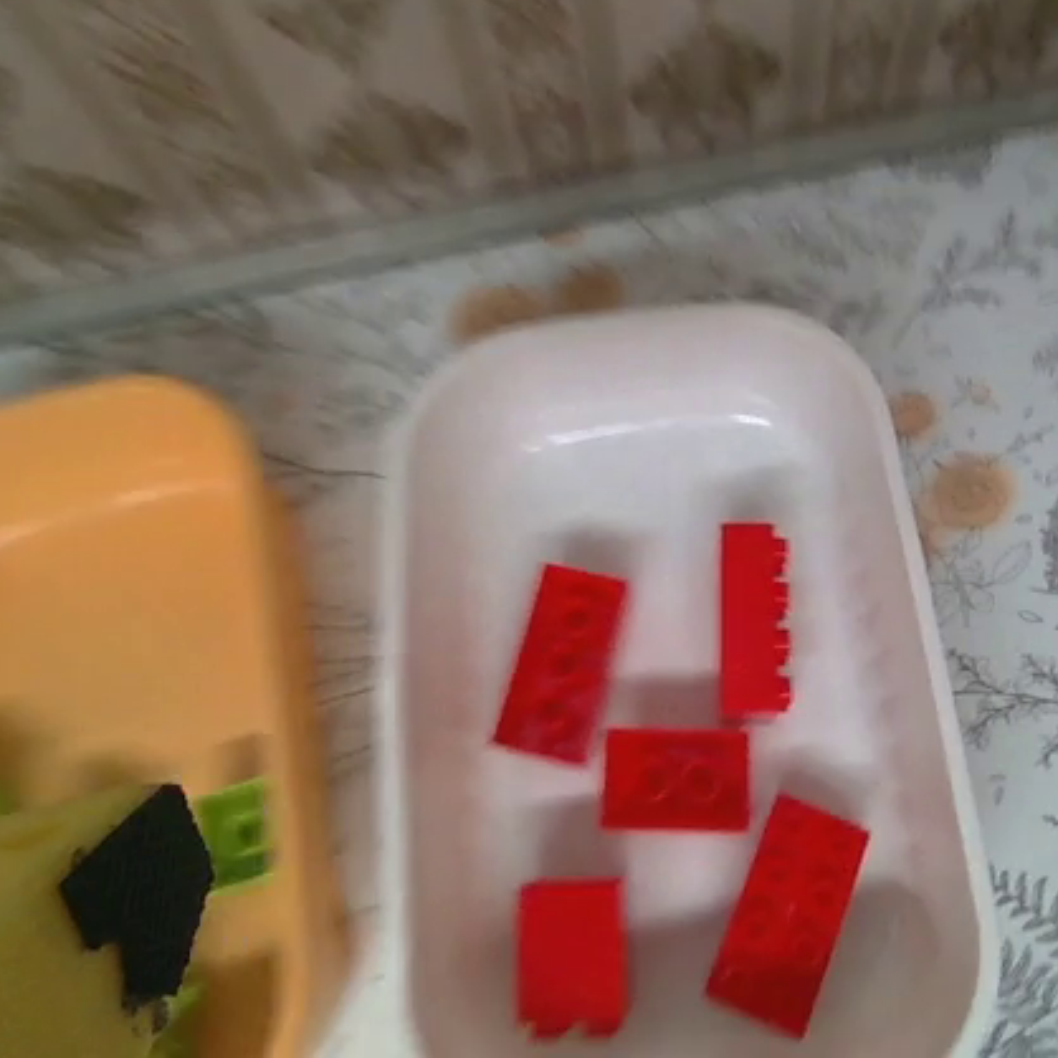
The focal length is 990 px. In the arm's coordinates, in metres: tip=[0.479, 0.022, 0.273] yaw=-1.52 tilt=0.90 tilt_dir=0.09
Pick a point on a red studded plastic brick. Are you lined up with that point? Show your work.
Red studded plastic brick: at (796, 899)
Going straight down, the gripper lands at: (726, 904)
Offset right in the image ≈ 0.022 m
Offset up in the image ≈ 0.000 m
Image right, in the arm's axes = (cos(yaw), sin(yaw)) = (cos(-1.52), sin(-1.52)) = (0.051, -0.999)
Image up, in the arm's axes = (-sin(yaw), cos(yaw)) = (0.999, 0.051)
Move = offset right · image right + offset up · image up = 0.022 · (0.051, -0.999) + 0.000 · (0.999, 0.051) = (0.001, -0.022) m
Goal = tip + move = (0.479, 0.022) + (0.001, -0.022) = (0.480, 0.000) m
Length of the move = √(0.001² + (-0.022)²) = 0.022 m
Lined up (within 0.02 m)? 0.022 ≥ 0.02, so no
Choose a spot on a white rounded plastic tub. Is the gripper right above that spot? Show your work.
White rounded plastic tub: at (598, 444)
Going straight down, the gripper lands at: (726, 904)
Offset right in the image ≈ -0.043 m
Offset up in the image ≈ 0.163 m
Image right, in the arm's axes = (cos(yaw), sin(yaw)) = (cos(-1.52), sin(-1.52)) = (0.051, -0.999)
Image up, in the arm's axes = (-sin(yaw), cos(yaw)) = (0.999, 0.051)
Move = offset right · image right + offset up · image up = -0.043 · (0.051, -0.999) + 0.163 · (0.999, 0.051) = (0.161, 0.051) m
Goal = tip + move = (0.479, 0.022) + (0.161, 0.051) = (0.640, 0.073) m
Length of the move = √(0.161² + 0.051²) = 0.169 m
Lined up (within 0.02 m)? 0.169 ≥ 0.02, so no
